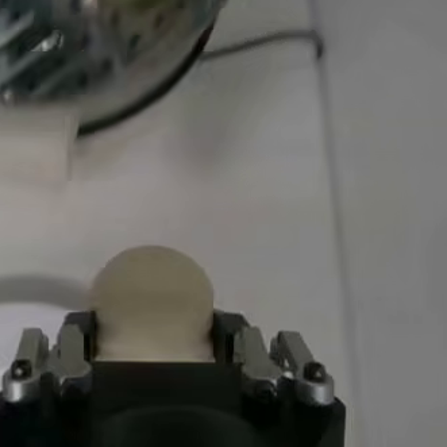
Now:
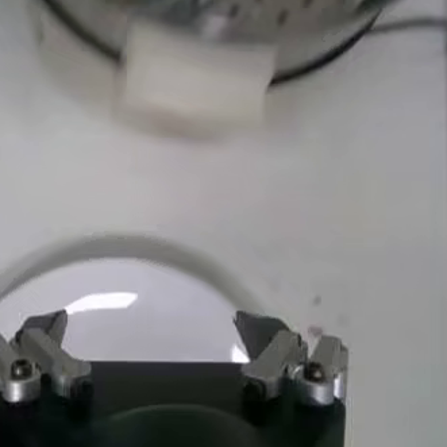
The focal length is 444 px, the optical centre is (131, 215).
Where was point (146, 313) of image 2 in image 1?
hidden
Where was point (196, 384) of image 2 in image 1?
on the gripper
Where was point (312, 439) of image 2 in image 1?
on the gripper
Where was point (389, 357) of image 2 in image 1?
hidden
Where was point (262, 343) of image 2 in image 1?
on the gripper
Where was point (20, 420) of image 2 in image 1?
on the gripper
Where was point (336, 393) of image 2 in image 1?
on the gripper
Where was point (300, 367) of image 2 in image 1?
on the gripper
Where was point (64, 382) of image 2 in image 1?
on the gripper
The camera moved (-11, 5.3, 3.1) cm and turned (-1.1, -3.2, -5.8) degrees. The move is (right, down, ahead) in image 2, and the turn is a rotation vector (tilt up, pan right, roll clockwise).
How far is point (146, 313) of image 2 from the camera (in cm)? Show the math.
Same point in image 1: hidden, so can't triangulate
Estimated depth ≈ 40.3 cm
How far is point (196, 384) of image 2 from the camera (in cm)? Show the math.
Same point in image 1: it moves with the camera, so can't triangulate
Estimated depth ≈ 15.4 cm
